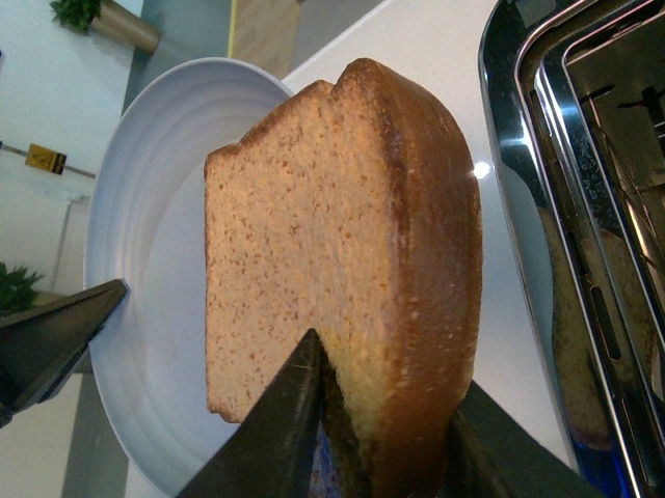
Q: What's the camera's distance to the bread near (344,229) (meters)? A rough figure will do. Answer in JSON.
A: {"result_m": 0.08}
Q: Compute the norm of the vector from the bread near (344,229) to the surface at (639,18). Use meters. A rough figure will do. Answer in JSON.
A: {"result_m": 0.13}
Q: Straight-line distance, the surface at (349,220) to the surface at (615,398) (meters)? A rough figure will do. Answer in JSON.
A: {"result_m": 0.10}
